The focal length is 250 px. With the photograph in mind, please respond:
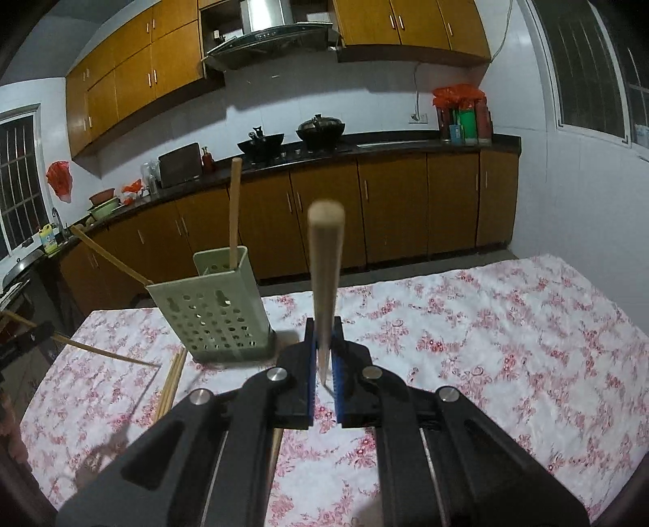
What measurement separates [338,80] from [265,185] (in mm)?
1050

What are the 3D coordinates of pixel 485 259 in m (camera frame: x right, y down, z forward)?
(1.161, -0.036, 1.513)

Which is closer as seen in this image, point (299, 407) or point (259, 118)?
point (299, 407)

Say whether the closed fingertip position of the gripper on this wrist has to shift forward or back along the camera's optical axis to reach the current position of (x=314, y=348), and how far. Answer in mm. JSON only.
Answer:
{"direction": "back", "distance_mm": 31}

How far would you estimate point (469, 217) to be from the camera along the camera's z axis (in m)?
1.433

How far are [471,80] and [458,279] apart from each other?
83.49 inches

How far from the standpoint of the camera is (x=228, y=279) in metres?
0.248

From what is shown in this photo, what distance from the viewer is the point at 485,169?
4.153 ft

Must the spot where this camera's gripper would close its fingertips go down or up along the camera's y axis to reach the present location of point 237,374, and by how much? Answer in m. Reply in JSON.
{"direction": "down", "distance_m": 0.111}

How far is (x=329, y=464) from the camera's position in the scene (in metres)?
0.181

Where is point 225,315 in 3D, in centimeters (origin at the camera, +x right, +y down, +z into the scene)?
(-11.5, 6.0, 27.5)

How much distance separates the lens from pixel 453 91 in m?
1.371

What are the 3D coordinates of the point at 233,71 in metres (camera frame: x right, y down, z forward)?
(-0.706, -1.517, 1.424)

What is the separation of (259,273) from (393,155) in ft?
3.669

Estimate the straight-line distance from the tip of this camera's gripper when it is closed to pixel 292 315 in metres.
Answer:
0.271

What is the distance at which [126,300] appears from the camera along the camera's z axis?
1.571 meters

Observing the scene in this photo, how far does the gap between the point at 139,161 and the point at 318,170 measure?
1781 millimetres

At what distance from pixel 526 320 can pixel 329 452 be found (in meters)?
0.333

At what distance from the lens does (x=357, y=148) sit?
4.683ft

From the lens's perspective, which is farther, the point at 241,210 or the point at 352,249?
the point at 352,249

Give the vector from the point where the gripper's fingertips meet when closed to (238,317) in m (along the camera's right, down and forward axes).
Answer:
(-0.101, 0.026, 0.149)

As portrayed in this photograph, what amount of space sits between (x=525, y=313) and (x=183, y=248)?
69.83 inches

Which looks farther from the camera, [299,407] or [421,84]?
[421,84]

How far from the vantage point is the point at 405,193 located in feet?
4.509

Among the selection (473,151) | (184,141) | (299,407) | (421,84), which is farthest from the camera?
(184,141)

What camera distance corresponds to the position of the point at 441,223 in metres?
1.463

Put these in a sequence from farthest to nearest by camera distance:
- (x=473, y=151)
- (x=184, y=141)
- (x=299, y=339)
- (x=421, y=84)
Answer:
(x=184, y=141), (x=421, y=84), (x=473, y=151), (x=299, y=339)
